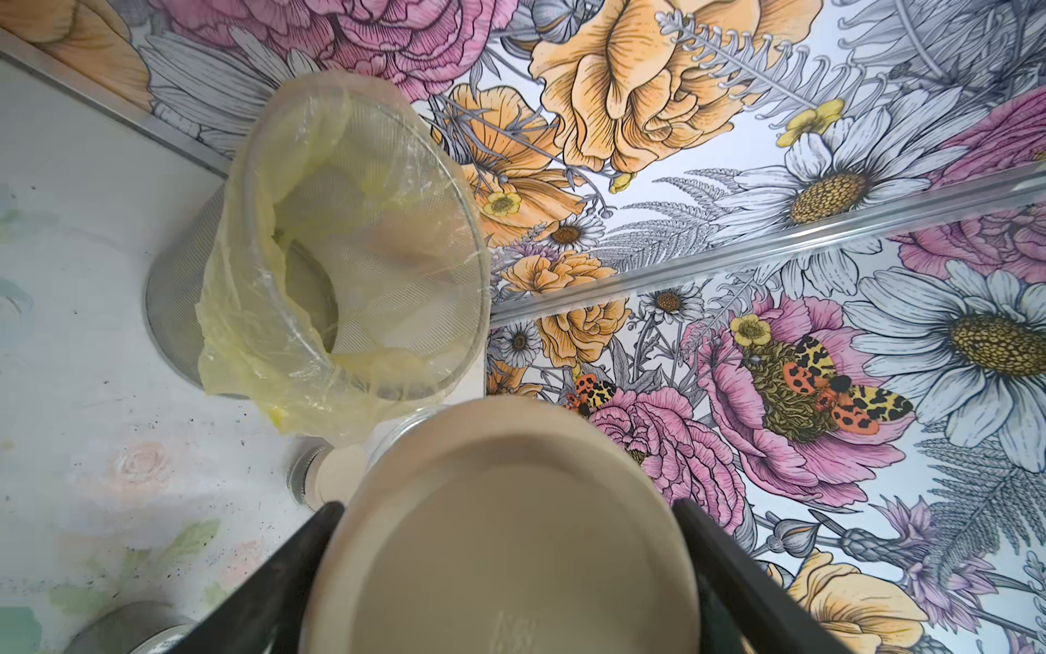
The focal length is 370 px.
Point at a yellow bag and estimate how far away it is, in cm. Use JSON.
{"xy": [249, 317], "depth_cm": 23.7}
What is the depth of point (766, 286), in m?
0.69
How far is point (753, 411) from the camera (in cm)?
63.7
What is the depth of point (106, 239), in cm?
36.7
